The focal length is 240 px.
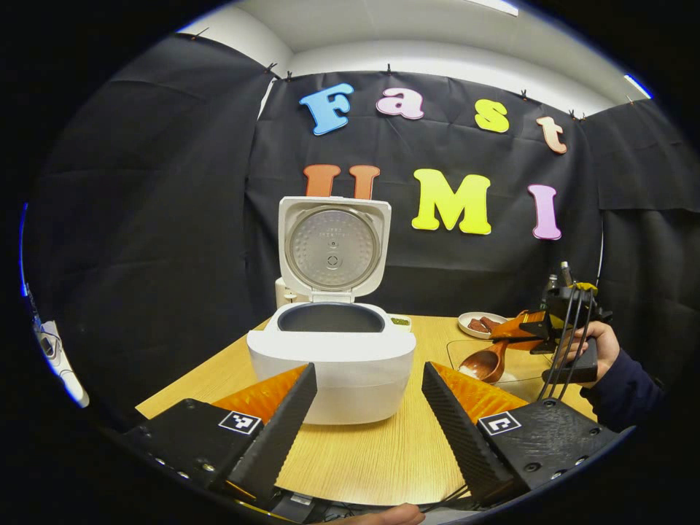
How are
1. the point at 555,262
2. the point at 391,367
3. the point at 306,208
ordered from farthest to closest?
1. the point at 555,262
2. the point at 306,208
3. the point at 391,367

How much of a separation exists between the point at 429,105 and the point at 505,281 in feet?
3.187

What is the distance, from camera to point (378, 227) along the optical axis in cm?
46.9

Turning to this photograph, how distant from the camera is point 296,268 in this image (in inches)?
19.20

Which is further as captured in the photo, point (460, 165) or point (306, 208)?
point (460, 165)

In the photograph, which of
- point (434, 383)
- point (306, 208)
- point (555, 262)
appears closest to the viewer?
point (434, 383)

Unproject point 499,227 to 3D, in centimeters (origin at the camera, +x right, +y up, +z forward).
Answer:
(61.4, 17.3, 80.9)

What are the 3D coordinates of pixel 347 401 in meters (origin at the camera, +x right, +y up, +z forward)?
(-0.009, -0.199, 0.247)

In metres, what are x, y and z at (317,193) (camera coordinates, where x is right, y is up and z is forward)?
(-0.138, 0.320, 0.914)

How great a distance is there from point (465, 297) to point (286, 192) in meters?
0.896

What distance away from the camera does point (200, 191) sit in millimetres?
706

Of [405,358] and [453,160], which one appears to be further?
[453,160]

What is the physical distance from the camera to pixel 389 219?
18.15 inches

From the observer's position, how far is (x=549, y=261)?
0.776 m

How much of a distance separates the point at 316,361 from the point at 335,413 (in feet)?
0.378

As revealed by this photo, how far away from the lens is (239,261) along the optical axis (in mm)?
910

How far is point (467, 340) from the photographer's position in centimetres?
57.6

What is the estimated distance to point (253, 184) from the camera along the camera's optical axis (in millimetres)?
915

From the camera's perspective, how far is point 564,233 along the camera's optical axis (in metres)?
0.725

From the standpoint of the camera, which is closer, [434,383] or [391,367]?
[434,383]

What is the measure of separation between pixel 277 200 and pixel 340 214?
0.582m

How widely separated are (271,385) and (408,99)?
119.7 cm

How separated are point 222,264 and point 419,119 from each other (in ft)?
3.544
